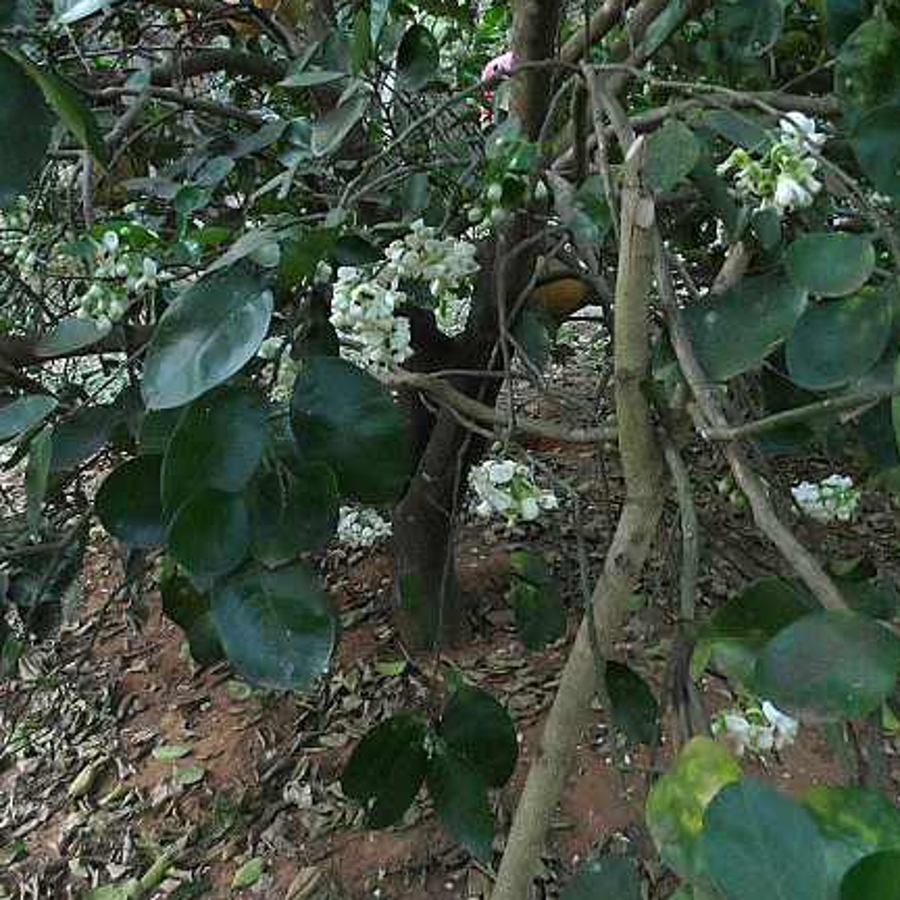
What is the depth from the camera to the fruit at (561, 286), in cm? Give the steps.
Edge pixels: (540, 263), (595, 303)
True size parallel to the image plane ≈ 14.0 cm
Size in pixels = √((595 - 540)² + (303 - 263)²) = 68 px
Focal length ≈ 920 px
Depth = focal length × true size / size in pixels = 920 × 14.0 / 68 = 189.4 cm
